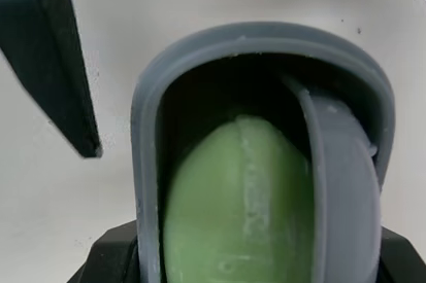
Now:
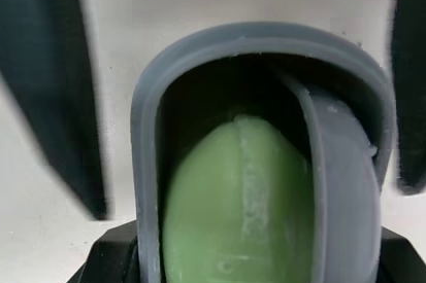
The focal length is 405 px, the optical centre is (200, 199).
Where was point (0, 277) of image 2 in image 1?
[6, 276]
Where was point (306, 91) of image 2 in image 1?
on the gripper
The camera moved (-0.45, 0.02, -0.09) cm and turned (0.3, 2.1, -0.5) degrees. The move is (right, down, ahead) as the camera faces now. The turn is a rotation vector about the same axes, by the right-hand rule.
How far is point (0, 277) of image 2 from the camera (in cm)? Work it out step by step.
In image 1: (6, 276)
Lens distortion: small
With the camera's turn undone = (6, 276) rotated by (-0.3, -2.1, 0.5) degrees = (-13, 278)
Parallax in x = -13 - 0 = -13 px
Pixels from centre = -13 - 200 = -213 px
Depth = (focal length * move right - pixels from centre * move ahead) / parallax = (405 * (-0.45) - (-213) * (-0.09)) / (-13) = (-182.25 - 19.17) / (-13) = -201.42 / (-13) = 15.5 cm
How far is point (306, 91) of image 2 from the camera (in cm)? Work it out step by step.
In image 1: it moves with the camera, so can't triangulate
Depth: about 6.0 cm
